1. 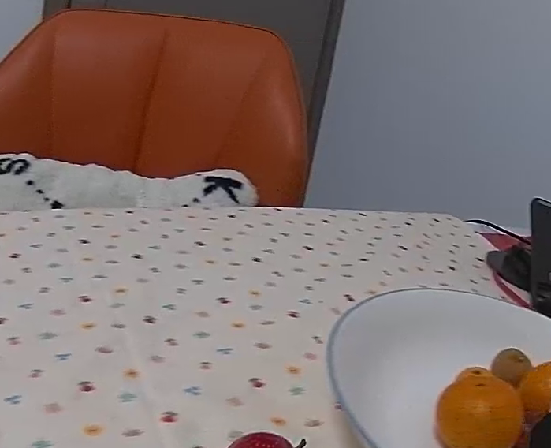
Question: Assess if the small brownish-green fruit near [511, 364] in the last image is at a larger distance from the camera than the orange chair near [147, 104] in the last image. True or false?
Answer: False

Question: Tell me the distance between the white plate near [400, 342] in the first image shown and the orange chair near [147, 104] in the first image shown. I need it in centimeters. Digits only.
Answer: 60.1

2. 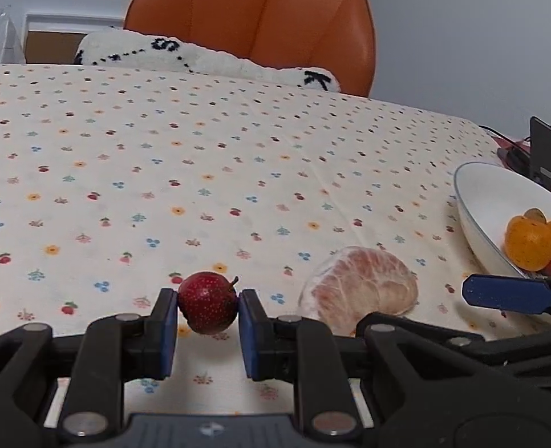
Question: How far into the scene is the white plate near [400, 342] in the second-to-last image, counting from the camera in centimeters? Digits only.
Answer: 31.6

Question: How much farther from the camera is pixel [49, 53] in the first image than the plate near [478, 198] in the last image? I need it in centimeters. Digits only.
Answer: 42.5

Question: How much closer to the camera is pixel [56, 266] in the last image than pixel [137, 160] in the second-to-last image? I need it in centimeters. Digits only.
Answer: 62.9

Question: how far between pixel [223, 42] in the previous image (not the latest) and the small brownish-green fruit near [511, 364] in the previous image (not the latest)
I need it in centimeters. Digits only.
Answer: 62.5

